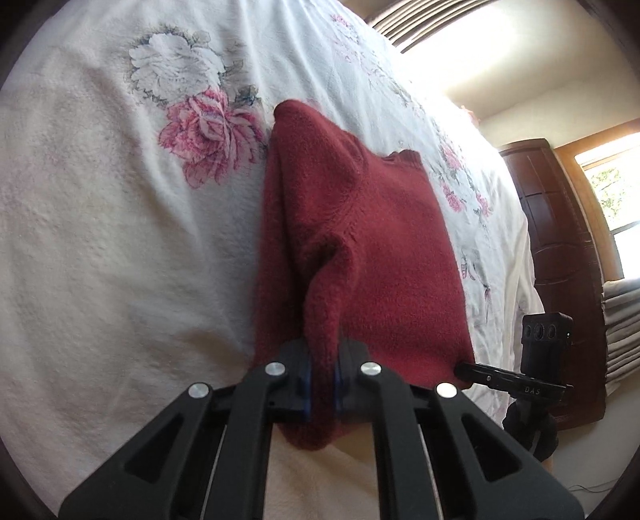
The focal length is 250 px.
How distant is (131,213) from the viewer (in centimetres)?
11.3

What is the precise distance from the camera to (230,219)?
0.17 metres

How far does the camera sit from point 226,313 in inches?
5.47

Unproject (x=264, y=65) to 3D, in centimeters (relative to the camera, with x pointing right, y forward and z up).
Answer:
(-8.3, 26.5, 28.8)

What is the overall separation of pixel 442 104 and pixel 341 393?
1.29 metres

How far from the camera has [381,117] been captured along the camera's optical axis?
0.43m

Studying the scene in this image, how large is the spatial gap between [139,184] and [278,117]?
0.14 m

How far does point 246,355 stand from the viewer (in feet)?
0.46

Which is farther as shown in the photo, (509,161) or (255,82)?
(509,161)

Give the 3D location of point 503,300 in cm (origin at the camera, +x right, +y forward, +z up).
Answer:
(58.0, 61.8, -12.0)

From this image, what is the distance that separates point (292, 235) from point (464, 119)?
4.907 feet

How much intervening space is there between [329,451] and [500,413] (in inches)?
23.63

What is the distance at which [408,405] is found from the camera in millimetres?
60

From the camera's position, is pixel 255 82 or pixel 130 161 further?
pixel 255 82

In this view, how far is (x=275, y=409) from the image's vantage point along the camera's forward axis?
0.06 metres

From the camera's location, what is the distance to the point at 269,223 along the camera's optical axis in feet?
0.51

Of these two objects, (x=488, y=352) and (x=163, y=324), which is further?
(x=488, y=352)

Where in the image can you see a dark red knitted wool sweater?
(383, 256)
